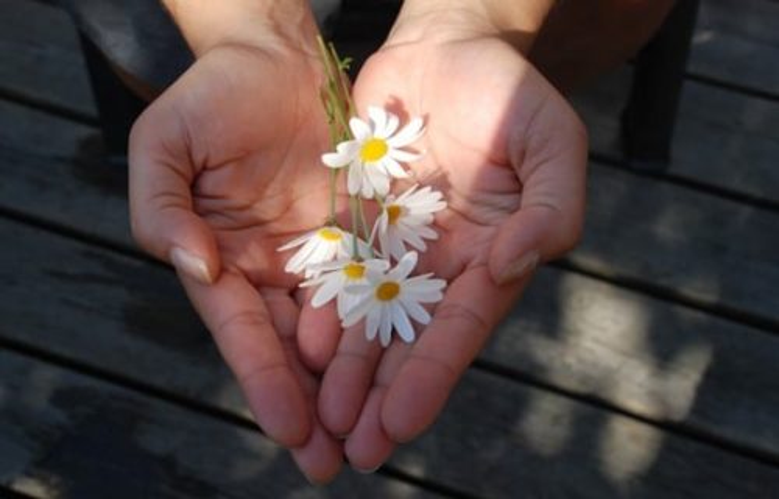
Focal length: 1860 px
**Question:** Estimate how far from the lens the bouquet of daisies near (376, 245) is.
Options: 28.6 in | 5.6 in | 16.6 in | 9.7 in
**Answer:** 28.6 in

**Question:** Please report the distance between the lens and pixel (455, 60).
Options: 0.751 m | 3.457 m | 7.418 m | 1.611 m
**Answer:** 0.751 m

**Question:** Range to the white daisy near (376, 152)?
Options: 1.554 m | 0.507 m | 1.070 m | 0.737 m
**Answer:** 0.737 m

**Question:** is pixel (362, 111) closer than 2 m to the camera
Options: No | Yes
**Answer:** Yes

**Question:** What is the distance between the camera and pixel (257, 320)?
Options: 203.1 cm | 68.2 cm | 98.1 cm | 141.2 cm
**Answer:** 68.2 cm

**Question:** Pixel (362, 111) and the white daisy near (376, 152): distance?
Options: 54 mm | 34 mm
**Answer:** 34 mm

